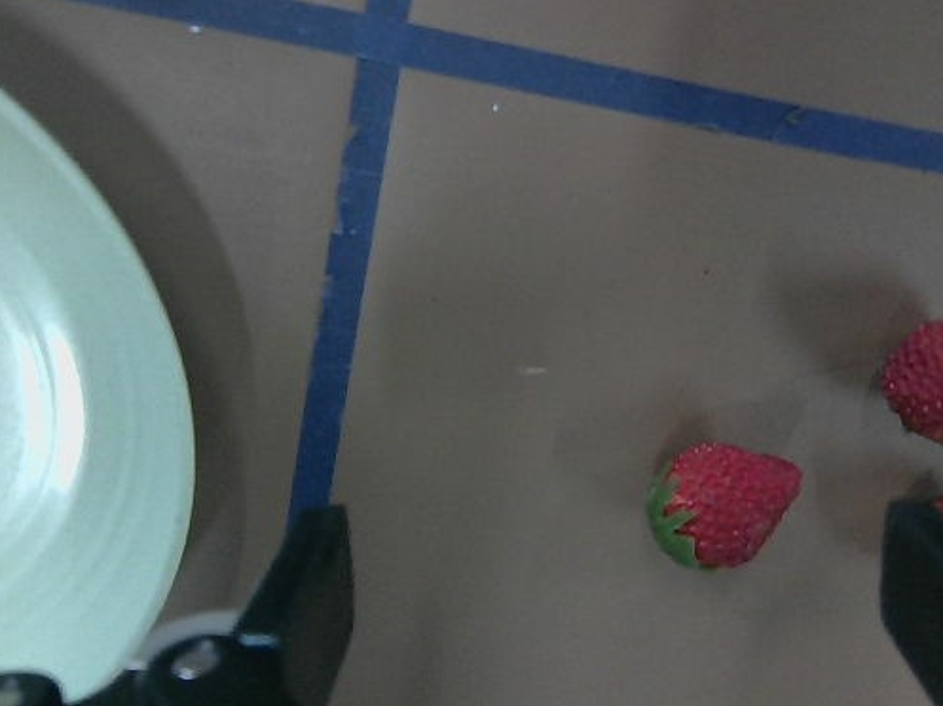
The strawberry located at (718, 498) less wide than 6 centimeters?
(1) No
(2) Yes
Answer: 2
